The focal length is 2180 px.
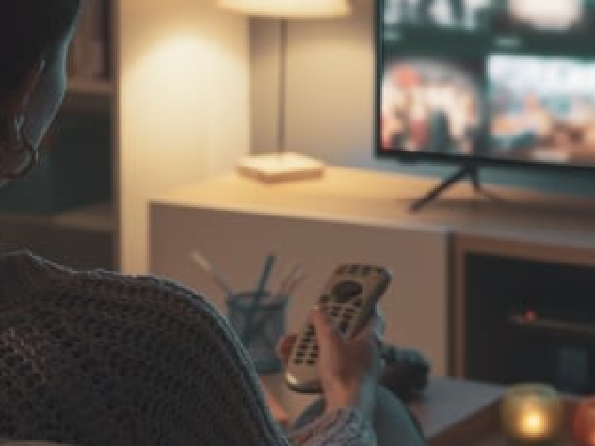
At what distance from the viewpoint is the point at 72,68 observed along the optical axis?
4.58 m

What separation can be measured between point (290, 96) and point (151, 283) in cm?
322

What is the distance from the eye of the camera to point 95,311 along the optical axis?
1560 mm

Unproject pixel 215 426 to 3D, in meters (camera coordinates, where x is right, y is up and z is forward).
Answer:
(-0.06, -0.15, 1.62)

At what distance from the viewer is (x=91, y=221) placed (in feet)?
15.1

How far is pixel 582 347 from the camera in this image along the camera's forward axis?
4.27 metres

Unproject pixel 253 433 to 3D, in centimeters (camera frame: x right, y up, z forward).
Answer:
(-3, -16, 165)

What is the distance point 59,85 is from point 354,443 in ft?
1.69

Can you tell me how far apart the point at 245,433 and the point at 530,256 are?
2433 millimetres

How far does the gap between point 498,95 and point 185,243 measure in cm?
70

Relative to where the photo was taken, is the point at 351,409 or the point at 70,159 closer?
the point at 351,409

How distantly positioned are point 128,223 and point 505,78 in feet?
2.80

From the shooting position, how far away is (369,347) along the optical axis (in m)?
2.27

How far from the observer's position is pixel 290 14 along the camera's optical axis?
170 inches

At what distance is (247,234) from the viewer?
431 cm

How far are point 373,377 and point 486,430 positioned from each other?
88 cm

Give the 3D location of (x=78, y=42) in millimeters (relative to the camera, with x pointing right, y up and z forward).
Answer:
(-455, 375, 4537)

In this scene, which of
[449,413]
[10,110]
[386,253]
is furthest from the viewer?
[386,253]

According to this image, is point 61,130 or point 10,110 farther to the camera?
point 61,130

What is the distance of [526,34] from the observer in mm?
4213

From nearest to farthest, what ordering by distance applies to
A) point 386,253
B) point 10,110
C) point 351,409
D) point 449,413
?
point 10,110 < point 351,409 < point 449,413 < point 386,253

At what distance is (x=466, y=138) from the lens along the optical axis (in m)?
4.33
